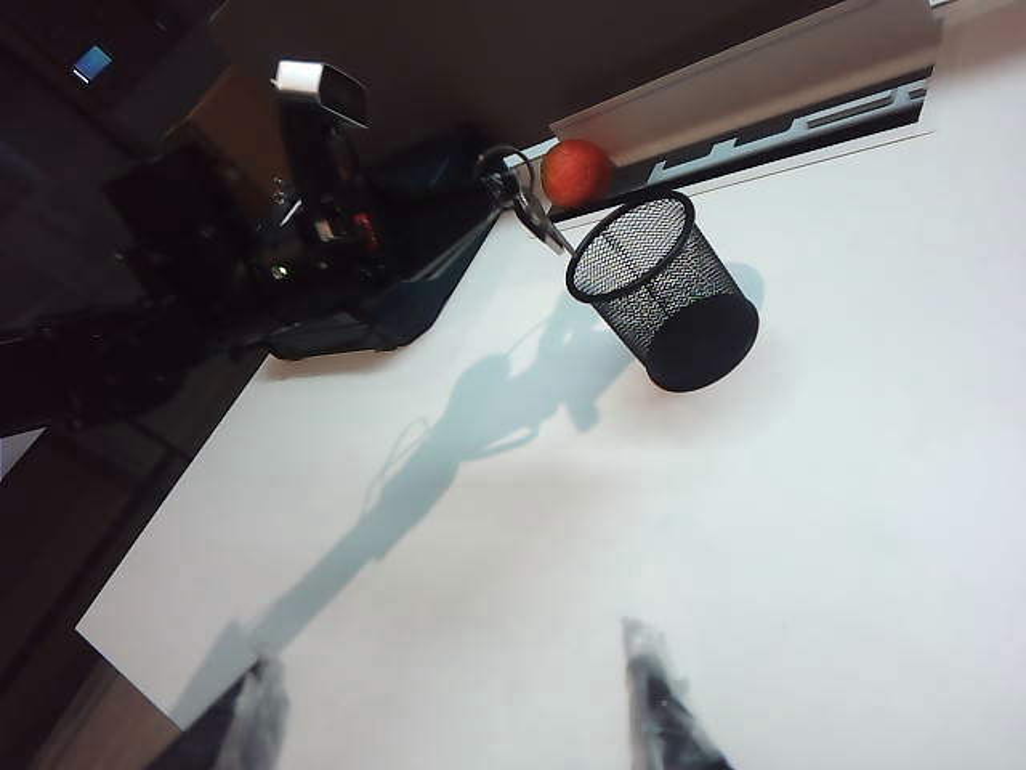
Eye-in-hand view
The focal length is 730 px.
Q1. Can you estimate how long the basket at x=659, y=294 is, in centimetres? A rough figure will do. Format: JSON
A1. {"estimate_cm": 13}

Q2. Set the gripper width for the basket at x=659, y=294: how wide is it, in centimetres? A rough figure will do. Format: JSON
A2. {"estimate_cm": 8}

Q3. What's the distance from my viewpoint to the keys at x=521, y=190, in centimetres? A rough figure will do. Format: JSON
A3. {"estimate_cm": 41}

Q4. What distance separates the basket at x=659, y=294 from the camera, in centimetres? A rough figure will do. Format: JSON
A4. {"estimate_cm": 43}

